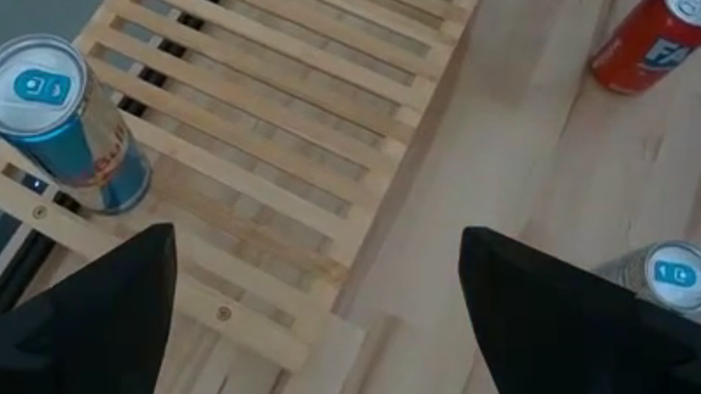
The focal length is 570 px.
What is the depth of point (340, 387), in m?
0.484
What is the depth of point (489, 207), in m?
0.542
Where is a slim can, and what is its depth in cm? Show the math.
Location: (41, 100)
Edges: (35, 161), (99, 87)
Span in the image = sqrt((99 - 35)^2 + (161 - 87)^2) = 98 px
Physical span ≈ 4.6 cm
Depth = focal length * physical span / span in the image = 570 * 4.6 / 98 = 26.8 cm
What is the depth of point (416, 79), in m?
0.402
